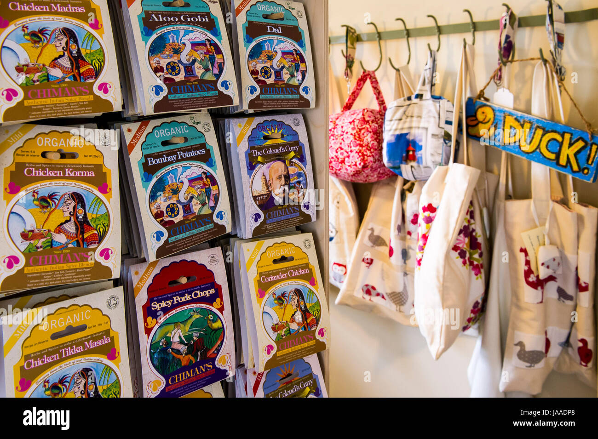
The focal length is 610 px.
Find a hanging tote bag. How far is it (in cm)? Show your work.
Location: (540, 269)
Endpoints: (532, 393), (544, 66)
Size in pixels = √((544 − 532)² + (393 − 66)²) = 327 px
Real size ≈ 63.6 cm
Depth = focal length × real size ÷ size in pixels = 610 × 63.6 ÷ 327 = 118.6 cm
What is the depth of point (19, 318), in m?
0.716
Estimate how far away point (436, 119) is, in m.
1.200
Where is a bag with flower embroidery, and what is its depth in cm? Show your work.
Location: (450, 248)
Endpoints: (438, 357), (462, 57)
Size in pixels = √((462 − 438)² + (357 − 57)²) = 301 px
Real size ≈ 58.6 cm
Depth = focal length × real size ÷ size in pixels = 610 × 58.6 ÷ 301 = 118.8 cm
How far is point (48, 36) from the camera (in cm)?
73.0
